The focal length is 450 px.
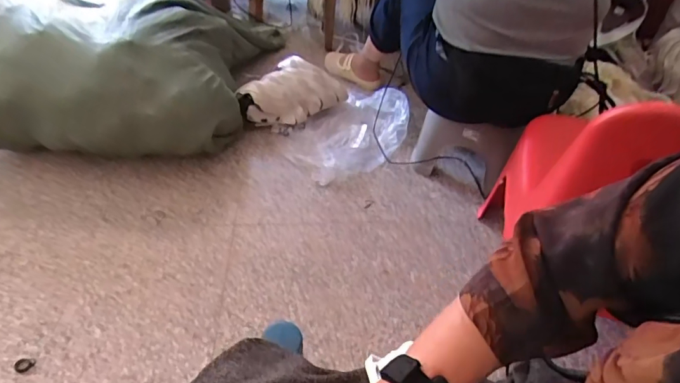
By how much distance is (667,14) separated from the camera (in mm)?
1739

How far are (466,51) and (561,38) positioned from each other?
19.3cm

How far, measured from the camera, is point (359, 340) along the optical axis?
0.902 m

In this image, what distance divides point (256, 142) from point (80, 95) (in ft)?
1.576

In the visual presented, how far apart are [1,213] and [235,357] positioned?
1014mm

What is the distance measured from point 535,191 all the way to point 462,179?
21.68 inches

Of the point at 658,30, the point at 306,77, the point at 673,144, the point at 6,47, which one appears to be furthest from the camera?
the point at 658,30

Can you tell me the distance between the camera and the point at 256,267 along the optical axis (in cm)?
103.1

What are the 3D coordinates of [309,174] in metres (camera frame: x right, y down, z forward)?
(-0.084, -0.047, 1.237)

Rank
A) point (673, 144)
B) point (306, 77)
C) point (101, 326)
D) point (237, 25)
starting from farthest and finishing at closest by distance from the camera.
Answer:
point (237, 25), point (306, 77), point (101, 326), point (673, 144)

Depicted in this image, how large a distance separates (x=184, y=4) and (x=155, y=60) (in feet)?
0.998

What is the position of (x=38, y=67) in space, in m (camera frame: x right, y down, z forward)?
(-0.677, -0.278, 1.001)

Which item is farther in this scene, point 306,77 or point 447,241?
point 306,77

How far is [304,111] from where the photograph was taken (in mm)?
1391

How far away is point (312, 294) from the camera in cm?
98.6

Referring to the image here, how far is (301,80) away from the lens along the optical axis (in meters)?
1.387

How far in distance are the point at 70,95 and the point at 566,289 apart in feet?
3.603

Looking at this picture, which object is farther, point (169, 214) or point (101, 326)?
point (169, 214)

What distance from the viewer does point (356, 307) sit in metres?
0.965

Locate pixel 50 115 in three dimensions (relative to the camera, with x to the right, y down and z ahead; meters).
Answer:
(-0.706, -0.185, 1.087)

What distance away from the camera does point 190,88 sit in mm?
1085

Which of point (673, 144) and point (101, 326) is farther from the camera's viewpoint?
point (101, 326)

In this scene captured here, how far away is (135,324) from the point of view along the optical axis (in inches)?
36.41
